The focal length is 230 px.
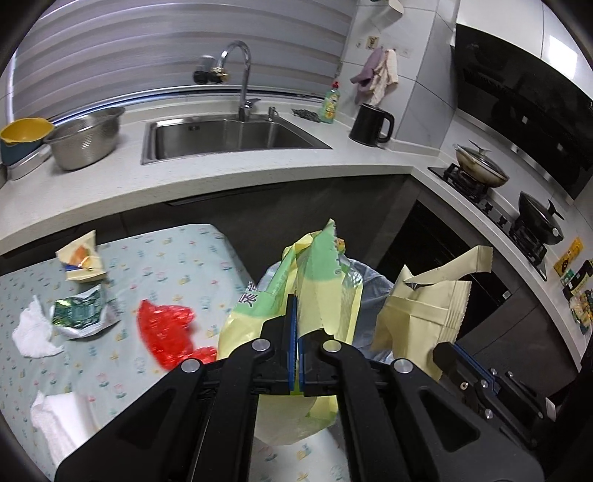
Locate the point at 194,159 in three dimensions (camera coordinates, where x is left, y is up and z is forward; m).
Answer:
(0.241, 0.190, 0.471)

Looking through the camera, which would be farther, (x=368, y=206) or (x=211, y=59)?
(x=368, y=206)

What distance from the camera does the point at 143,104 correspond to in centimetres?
63.2

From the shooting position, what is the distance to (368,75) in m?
0.799

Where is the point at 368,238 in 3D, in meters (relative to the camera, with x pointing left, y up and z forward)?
(-0.352, 0.009, 1.097)

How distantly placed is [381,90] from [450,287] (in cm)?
100.5

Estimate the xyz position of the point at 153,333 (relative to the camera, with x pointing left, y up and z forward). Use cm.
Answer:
(14.8, -9.5, 18.7)

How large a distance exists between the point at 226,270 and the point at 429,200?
841 millimetres

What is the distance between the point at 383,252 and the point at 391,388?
1.138 m

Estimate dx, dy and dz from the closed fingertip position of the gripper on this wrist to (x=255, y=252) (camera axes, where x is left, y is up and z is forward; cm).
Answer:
(12.7, -0.2, 56.5)

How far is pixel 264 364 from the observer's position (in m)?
0.073

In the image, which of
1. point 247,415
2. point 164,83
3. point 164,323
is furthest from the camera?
point 164,83

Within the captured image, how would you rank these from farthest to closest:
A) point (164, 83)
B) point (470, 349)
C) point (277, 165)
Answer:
point (470, 349) → point (164, 83) → point (277, 165)

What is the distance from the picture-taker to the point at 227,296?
317 millimetres

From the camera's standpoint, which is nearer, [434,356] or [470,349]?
[434,356]

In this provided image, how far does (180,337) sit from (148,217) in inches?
12.71

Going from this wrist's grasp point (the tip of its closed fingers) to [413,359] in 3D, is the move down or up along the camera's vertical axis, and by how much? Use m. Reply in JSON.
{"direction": "down", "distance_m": 0.053}

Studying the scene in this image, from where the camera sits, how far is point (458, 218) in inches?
28.67

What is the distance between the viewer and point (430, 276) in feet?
0.548

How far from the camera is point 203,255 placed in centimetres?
36.3

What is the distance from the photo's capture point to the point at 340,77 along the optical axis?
1.008 metres

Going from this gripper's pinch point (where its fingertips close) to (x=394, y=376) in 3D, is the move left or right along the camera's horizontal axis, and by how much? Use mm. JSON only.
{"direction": "right", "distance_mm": 32}

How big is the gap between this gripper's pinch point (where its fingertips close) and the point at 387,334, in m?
0.110

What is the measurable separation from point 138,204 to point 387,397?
48.1 centimetres

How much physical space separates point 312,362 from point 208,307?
0.262 m

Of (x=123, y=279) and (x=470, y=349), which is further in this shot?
(x=470, y=349)

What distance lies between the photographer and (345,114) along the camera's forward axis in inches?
42.00
